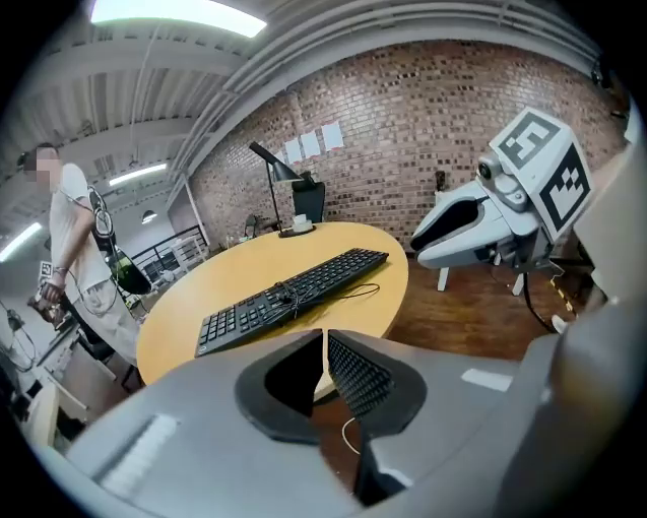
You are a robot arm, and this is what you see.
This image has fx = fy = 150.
Prompt: Depth of point (388,173) from the viewer?
Response: 139.0 centimetres.

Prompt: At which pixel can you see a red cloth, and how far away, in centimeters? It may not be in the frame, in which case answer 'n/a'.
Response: n/a

Prompt: How far does point (381,304) sit from the keyboard at (295,293)? It may not be in the frame, in which case answer 'n/a'.
Response: 16.8 centimetres.

